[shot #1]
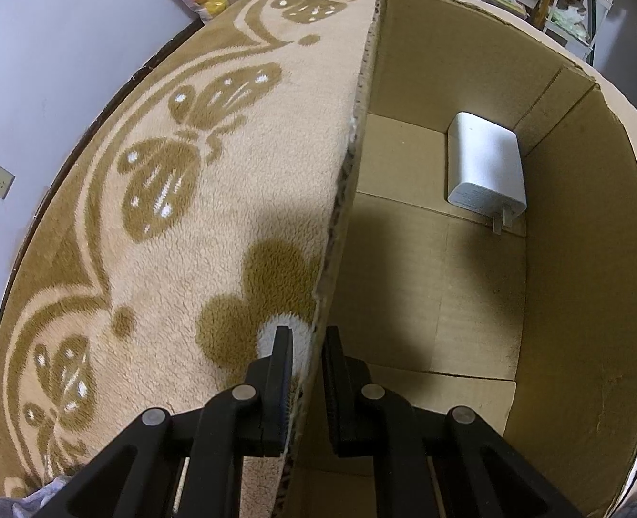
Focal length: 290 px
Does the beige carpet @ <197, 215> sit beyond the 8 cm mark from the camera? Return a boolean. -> true
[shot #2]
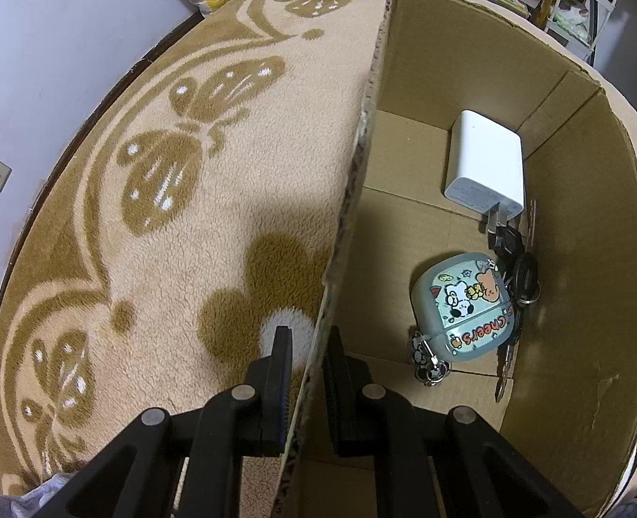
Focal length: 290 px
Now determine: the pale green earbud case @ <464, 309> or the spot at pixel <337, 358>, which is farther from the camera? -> pale green earbud case @ <464, 309>
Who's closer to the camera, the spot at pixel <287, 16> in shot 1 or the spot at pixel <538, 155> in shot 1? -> spot at pixel <538, 155> in shot 1
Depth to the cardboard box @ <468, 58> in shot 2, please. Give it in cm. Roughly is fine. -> 12
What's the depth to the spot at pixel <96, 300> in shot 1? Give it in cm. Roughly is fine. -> 18
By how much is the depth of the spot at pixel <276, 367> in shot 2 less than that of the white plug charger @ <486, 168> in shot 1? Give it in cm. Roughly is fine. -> 6
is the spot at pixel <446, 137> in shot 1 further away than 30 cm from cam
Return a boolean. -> false
